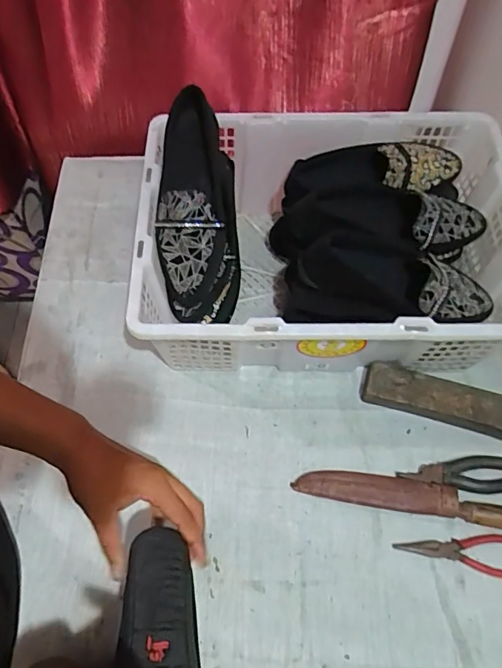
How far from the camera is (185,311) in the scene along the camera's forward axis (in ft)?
2.048

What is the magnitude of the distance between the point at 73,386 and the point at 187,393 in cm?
16.0

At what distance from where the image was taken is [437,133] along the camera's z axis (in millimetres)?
740

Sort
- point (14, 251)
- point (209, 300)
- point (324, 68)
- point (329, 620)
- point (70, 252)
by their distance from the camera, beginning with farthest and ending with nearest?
point (14, 251) > point (324, 68) > point (70, 252) > point (209, 300) > point (329, 620)

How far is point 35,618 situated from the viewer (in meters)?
0.527

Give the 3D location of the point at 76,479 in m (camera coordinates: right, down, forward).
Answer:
(-0.164, 0.137, 0.439)

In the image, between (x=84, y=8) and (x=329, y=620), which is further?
(x=84, y=8)

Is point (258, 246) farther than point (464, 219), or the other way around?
point (258, 246)

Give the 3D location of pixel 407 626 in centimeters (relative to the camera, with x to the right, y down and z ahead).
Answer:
(17.6, 33.2, 54.2)

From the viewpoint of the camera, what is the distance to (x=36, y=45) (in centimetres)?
91.2

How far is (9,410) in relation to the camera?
0.427m

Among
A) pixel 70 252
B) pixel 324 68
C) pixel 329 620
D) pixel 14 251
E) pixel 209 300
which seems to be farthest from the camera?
pixel 14 251

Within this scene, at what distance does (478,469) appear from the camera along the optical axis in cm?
63.4

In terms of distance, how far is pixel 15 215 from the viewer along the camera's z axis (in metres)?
1.134

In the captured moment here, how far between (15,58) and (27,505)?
850mm

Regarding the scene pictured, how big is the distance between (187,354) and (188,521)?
24.9cm

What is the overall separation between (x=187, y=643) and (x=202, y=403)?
32.9cm

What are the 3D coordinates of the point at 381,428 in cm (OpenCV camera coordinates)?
(17.6, 13.0, 66.9)

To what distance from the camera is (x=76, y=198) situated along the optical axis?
0.848 m

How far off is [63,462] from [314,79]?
78.2 centimetres

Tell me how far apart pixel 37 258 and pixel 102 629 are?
0.989m

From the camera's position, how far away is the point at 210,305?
25.46 inches

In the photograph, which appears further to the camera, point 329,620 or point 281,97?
point 281,97
